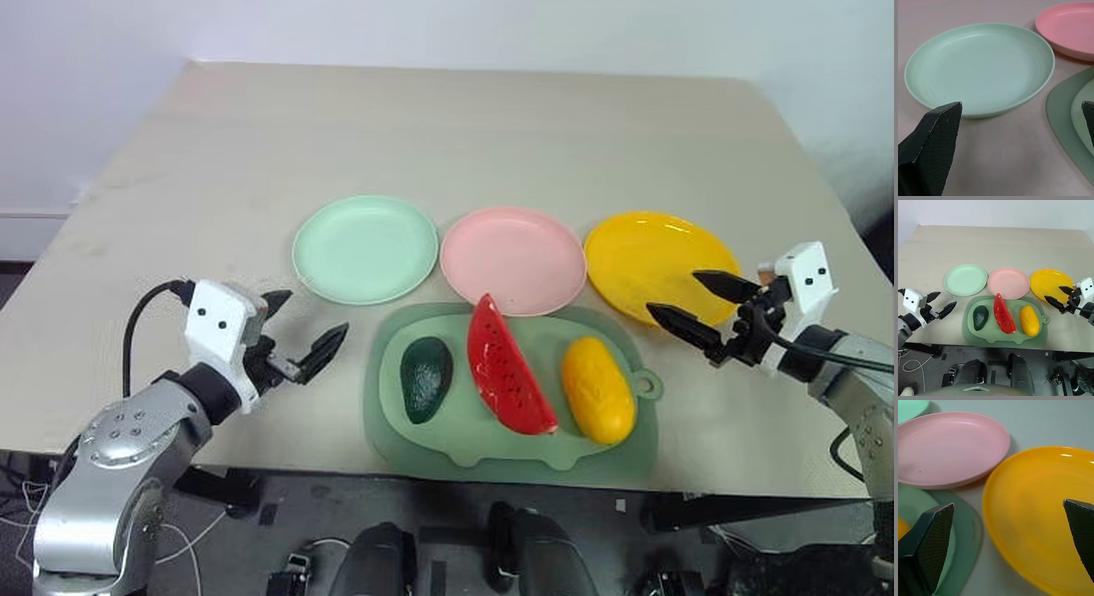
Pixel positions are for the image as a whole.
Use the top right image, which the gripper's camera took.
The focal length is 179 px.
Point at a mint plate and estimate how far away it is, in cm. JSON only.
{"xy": [980, 69], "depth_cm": 24.9}
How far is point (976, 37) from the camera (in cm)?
30.2
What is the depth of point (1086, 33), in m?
0.297
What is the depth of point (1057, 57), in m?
0.259
